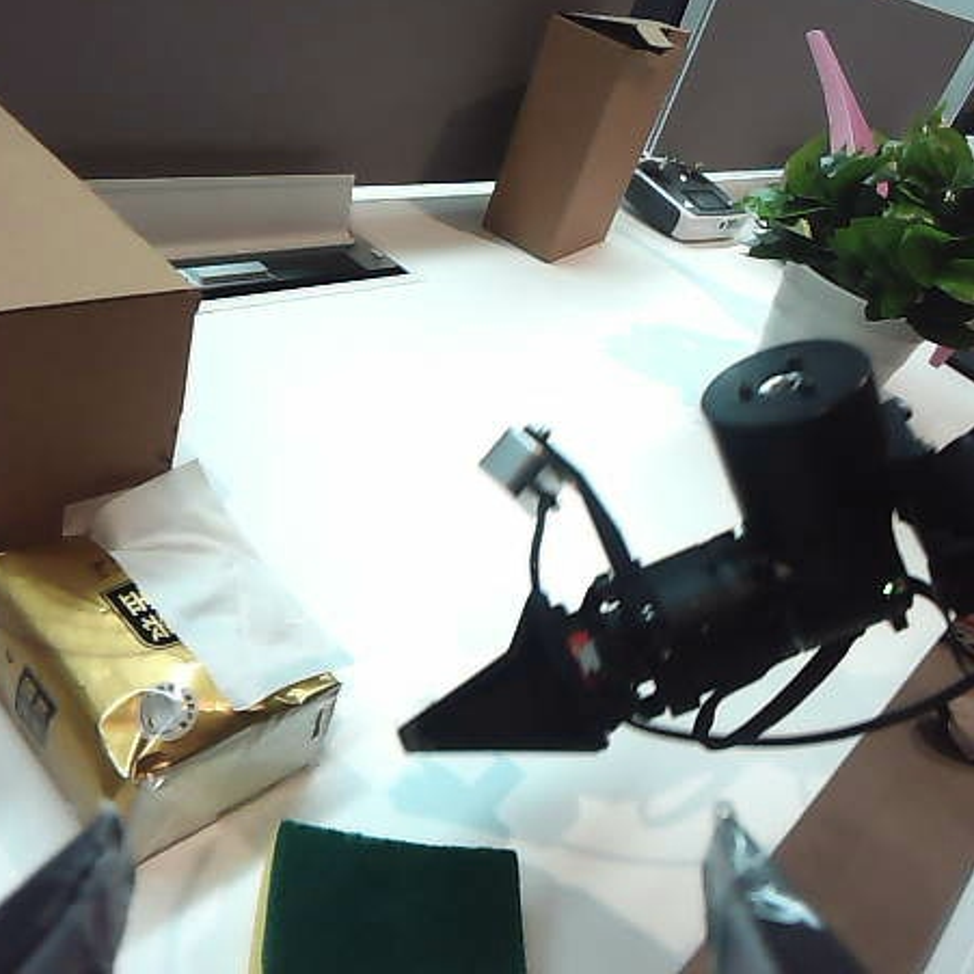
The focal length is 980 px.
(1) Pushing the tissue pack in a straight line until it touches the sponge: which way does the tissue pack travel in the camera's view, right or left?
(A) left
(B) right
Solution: B
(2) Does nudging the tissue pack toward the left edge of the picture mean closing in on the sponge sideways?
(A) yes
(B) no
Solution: B
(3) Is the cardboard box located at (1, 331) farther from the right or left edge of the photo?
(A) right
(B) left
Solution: A
